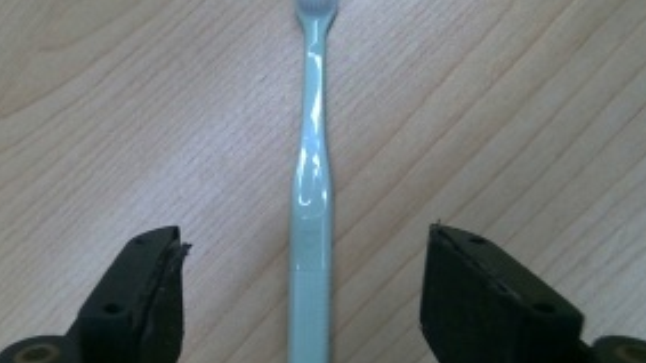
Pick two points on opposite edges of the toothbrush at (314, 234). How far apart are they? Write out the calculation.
Real size ~ 1.3 cm
Edges: (289, 234), (331, 235)
Apparent size = sqrt((331 - 289)**2 + (235 - 234)**2) = 42 px
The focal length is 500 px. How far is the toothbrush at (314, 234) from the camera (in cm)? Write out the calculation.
Distance from the camera = focal length * real size / apparent size = 500 * 1.3 / 42 = 15.5 cm
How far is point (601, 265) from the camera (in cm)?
14.4
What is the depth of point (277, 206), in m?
0.156
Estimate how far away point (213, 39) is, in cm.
15.3
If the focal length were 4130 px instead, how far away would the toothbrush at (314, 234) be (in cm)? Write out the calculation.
Distance from the camera = focal length * real size / apparent size = 4130 * 1.3 / 42 = 127.8 cm
